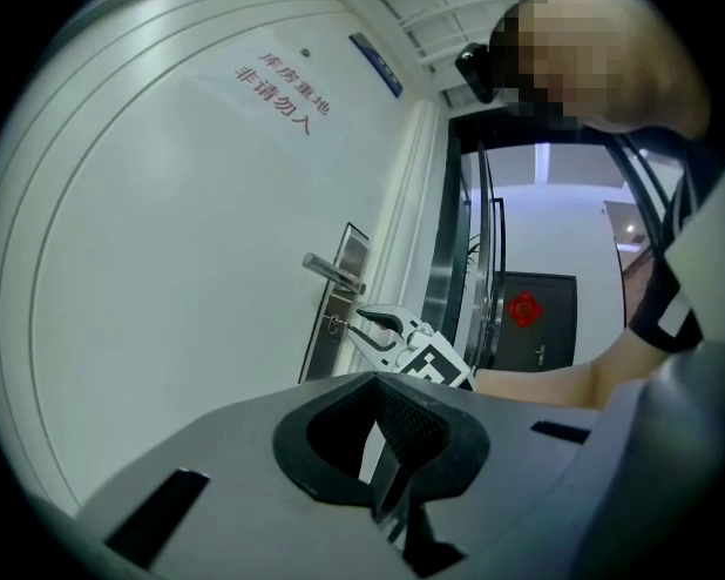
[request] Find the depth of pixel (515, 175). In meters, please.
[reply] 2.448
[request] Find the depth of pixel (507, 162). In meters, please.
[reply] 2.332
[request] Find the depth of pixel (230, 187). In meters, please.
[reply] 0.198
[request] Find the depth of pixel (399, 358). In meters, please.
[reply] 0.221
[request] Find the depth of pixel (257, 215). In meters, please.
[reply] 0.234
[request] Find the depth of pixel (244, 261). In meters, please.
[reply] 0.229
